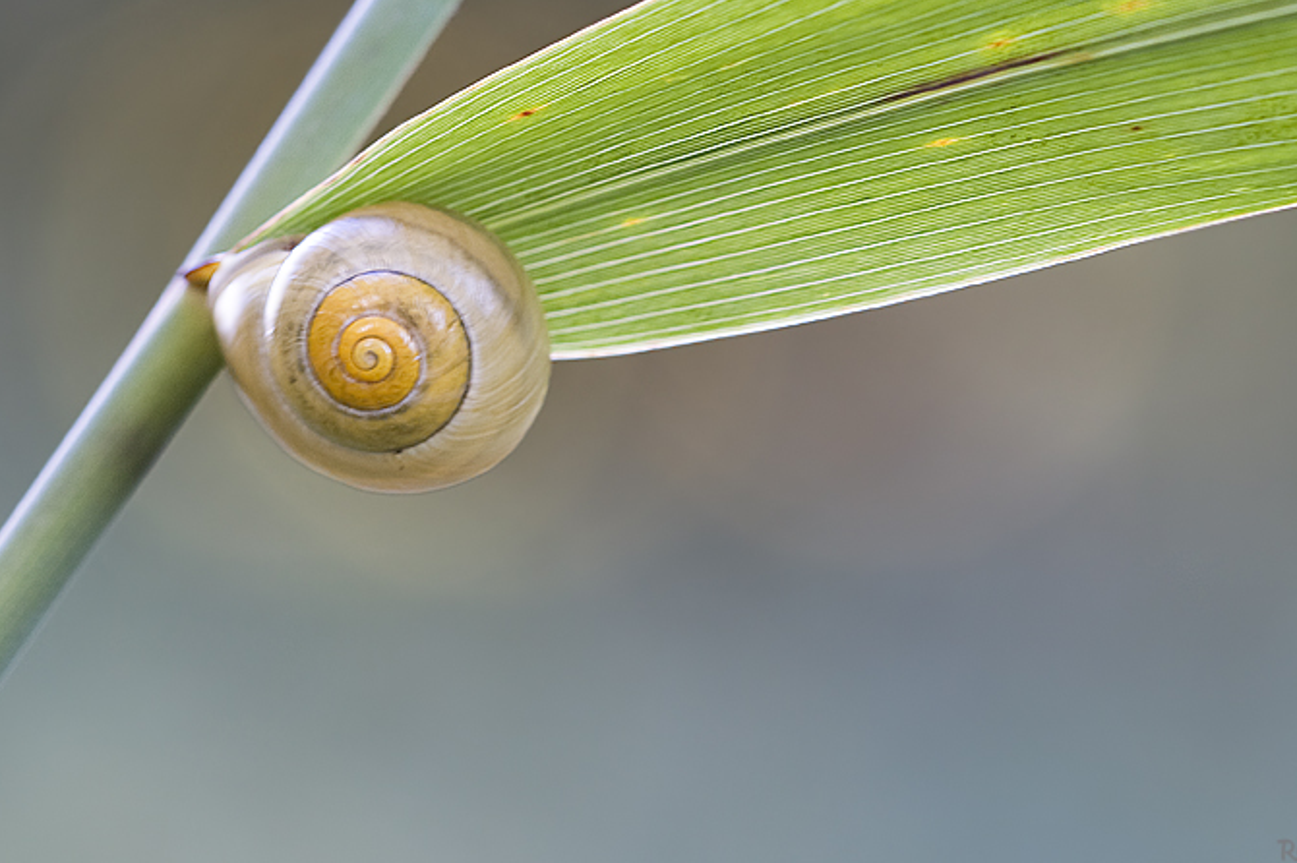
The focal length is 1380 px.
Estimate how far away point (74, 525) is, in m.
0.066
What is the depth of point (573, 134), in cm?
7.4
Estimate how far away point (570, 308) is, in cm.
8.8
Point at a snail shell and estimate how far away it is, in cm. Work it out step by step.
Position in the image: (388, 347)
Opposite edges: (210, 300), (546, 382)
Size in pixels = √((546 − 210)² + (382 − 300)²) = 346 px
Real size ≈ 1.9 cm
Depth = focal length × real size ÷ size in pixels = 1380 × 1.9 ÷ 346 = 7.6 cm
